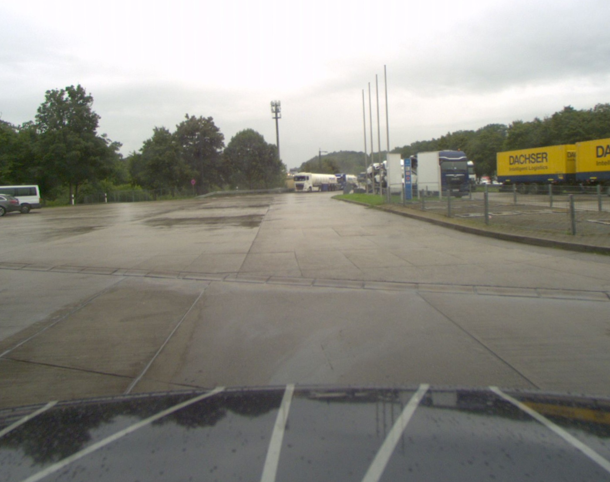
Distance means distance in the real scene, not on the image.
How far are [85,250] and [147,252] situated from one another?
1897mm

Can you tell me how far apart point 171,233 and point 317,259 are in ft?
24.3

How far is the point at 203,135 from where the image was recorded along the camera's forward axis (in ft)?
184

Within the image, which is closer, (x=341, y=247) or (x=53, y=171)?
(x=341, y=247)

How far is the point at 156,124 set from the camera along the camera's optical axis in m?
53.5

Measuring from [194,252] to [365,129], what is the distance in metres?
29.2

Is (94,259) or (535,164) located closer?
(94,259)

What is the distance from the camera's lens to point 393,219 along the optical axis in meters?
16.6

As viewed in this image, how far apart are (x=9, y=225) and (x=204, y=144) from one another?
134ft

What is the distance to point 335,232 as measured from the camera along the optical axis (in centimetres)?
1286

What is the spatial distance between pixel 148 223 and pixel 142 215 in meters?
5.67

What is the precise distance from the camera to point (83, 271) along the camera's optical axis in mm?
7903

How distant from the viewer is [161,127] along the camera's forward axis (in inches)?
2108

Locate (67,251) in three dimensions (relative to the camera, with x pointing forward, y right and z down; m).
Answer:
(10.51, -6.37, 0.26)

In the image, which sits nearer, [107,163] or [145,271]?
[145,271]

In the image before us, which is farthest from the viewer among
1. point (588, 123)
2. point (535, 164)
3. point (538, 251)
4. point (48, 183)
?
point (588, 123)

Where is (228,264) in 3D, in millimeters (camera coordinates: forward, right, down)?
(8241, -1596, 479)

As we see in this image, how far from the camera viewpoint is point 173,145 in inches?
2086

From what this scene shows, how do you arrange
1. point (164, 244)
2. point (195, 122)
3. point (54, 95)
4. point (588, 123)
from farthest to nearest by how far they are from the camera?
1. point (195, 122)
2. point (588, 123)
3. point (54, 95)
4. point (164, 244)

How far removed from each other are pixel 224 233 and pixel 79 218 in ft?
43.6

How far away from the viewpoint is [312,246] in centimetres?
1036

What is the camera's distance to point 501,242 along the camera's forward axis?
10006 millimetres

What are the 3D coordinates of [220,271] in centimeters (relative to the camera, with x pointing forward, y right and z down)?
(765, -162, 56)
